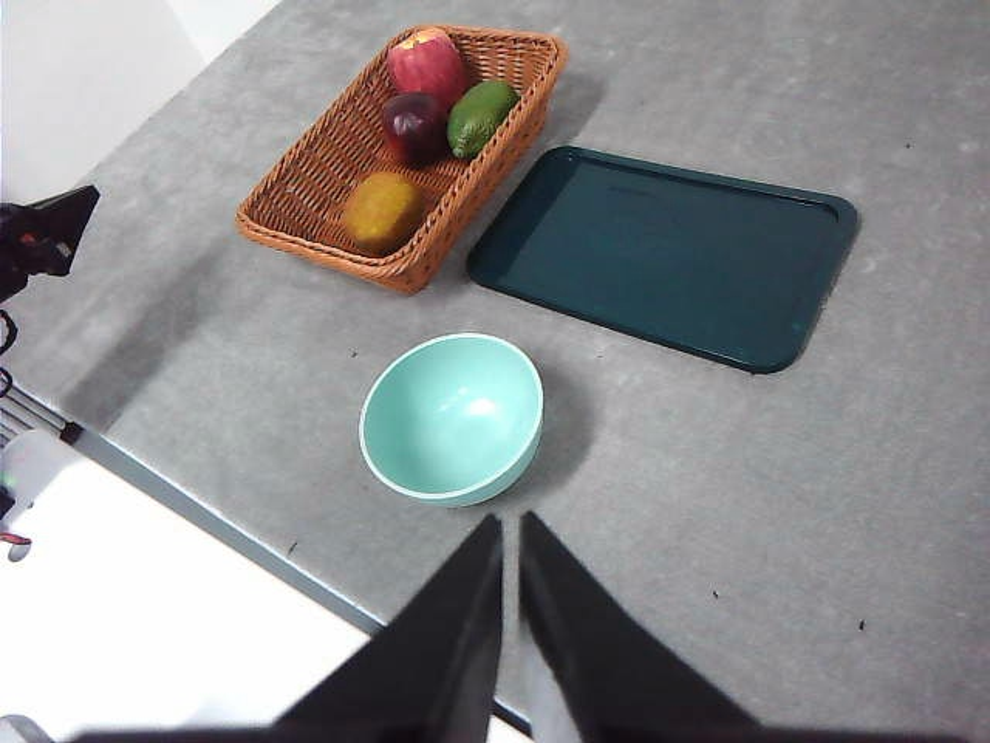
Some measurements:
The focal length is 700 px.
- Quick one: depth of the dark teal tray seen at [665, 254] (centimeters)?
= 53
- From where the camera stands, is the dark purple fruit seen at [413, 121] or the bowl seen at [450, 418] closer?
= bowl
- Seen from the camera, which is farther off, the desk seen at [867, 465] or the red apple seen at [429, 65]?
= red apple
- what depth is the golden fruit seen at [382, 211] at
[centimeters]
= 56
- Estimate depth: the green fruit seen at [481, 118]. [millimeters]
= 593
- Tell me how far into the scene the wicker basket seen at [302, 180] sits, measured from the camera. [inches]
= 25
